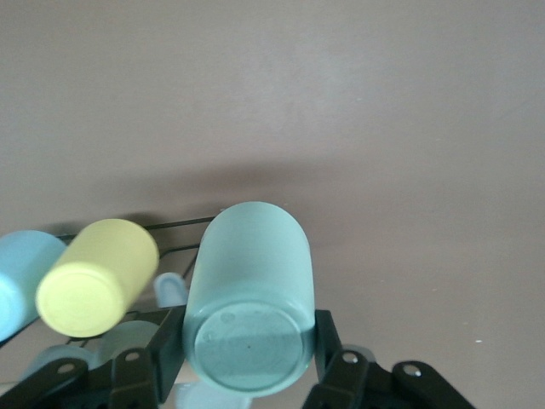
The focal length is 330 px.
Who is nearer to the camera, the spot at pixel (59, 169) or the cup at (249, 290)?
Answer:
The cup at (249, 290).
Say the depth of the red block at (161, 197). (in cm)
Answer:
I can't answer that: there isn't a red block in the photo.
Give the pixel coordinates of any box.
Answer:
I can't tell, because I don't see any box.
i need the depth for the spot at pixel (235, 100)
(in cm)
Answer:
~34.4 cm.
